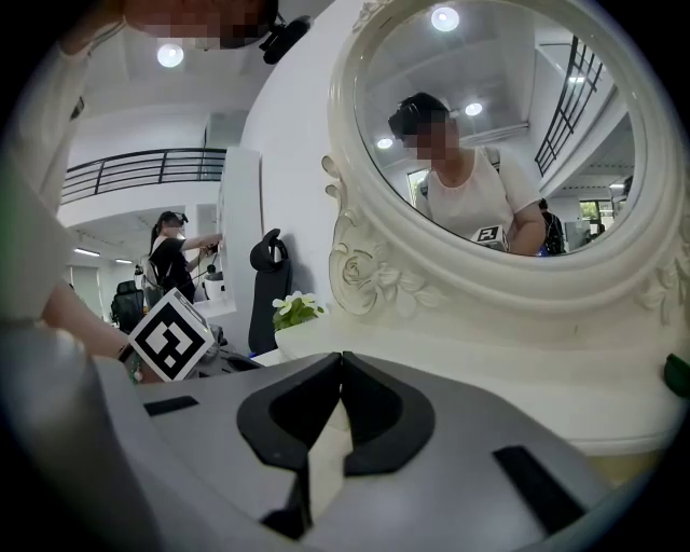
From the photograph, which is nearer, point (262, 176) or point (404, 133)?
point (404, 133)

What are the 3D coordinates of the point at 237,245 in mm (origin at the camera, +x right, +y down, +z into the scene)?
(-692, -178, 926)

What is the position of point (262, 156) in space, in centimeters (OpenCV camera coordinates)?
(-62.8, -87.9, 99.7)

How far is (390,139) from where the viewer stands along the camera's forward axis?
0.216m

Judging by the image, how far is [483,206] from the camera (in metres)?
0.151

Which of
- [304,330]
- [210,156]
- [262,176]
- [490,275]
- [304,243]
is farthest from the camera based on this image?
[210,156]

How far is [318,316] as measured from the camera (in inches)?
13.93

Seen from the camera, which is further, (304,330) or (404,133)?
(304,330)

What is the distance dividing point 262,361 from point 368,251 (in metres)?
0.346

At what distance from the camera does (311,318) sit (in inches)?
13.37

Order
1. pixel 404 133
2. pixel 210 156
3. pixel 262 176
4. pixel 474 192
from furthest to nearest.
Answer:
pixel 210 156, pixel 262 176, pixel 404 133, pixel 474 192

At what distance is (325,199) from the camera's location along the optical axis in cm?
47.0

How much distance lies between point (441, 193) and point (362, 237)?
0.433ft

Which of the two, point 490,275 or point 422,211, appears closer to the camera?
point 490,275

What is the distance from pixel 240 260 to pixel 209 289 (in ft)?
4.622

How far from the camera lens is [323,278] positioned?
1.698ft

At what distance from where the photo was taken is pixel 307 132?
51.7 cm

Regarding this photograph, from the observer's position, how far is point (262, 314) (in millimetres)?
685

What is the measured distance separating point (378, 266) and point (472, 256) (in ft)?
0.424

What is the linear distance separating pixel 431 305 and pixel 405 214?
120 millimetres

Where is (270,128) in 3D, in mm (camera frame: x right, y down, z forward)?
(-544, -1041, 880)

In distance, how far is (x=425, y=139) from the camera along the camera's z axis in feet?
0.608

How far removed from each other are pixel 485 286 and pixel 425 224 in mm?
94
